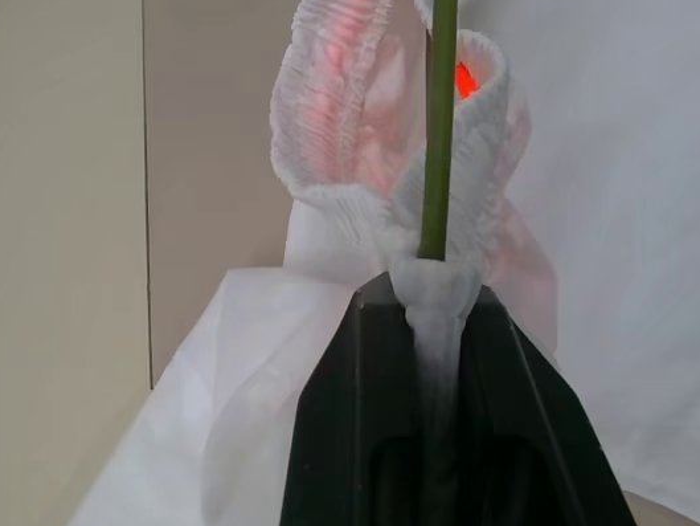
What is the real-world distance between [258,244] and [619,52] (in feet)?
0.640

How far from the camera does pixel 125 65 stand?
352mm

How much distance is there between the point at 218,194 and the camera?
0.291 metres

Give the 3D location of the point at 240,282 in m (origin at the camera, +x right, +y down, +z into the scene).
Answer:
(-0.052, 0.009, 0.251)

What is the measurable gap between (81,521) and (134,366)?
7.7 cm

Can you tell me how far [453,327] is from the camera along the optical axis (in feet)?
0.222

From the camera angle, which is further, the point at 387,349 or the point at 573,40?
the point at 573,40

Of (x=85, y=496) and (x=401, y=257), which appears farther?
(x=85, y=496)

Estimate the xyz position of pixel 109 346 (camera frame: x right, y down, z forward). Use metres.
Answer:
(-0.135, 0.047, 0.294)

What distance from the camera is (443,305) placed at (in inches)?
2.67

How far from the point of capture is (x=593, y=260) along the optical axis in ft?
0.693

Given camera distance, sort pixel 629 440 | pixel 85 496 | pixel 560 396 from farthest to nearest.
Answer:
pixel 85 496, pixel 629 440, pixel 560 396

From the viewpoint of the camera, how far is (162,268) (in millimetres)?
293

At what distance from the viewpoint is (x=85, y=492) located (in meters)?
0.271

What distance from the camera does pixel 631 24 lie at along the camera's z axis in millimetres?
233

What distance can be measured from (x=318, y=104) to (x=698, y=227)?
0.167m

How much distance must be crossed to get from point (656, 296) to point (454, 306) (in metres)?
0.170

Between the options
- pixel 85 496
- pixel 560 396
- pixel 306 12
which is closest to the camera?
pixel 560 396

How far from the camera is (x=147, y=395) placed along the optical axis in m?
0.269

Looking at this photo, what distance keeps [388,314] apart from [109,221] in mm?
295

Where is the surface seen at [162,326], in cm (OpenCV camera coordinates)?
(-10.0, 3.4, 28.1)

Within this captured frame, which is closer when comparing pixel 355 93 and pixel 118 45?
pixel 355 93

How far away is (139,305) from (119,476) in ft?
0.296
